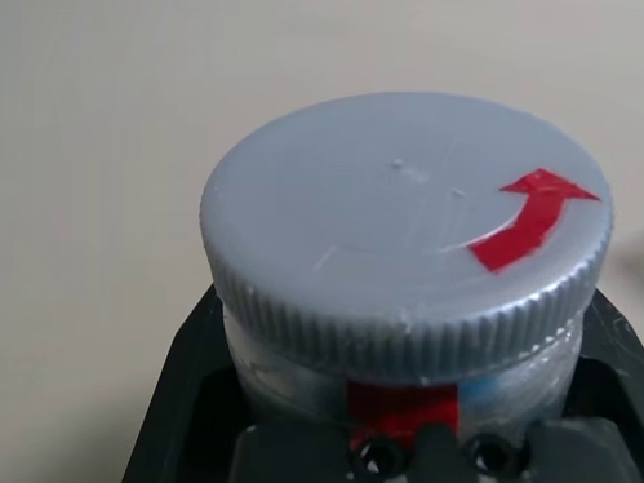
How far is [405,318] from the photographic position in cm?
5.5

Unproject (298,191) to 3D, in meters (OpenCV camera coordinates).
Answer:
(-0.003, -0.007, 0.071)

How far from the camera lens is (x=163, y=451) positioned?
0.070 metres

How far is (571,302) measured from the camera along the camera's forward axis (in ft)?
0.199

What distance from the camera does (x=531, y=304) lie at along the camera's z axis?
0.187 feet

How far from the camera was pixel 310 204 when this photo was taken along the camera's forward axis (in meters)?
0.069

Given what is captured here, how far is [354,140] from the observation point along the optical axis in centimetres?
8.0

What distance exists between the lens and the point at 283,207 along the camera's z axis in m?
0.069

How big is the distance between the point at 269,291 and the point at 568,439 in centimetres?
4.0

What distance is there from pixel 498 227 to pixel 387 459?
3.1 cm

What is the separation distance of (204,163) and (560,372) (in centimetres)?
23.7

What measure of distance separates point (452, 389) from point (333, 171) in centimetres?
3.4

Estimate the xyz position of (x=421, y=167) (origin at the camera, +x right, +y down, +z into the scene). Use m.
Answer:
(0.015, -0.011, 0.073)

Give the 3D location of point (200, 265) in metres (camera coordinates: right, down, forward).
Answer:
(-0.050, 0.010, 0.218)

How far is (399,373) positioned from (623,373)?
3.7 centimetres

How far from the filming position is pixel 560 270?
0.058m

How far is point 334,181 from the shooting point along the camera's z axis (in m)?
0.072
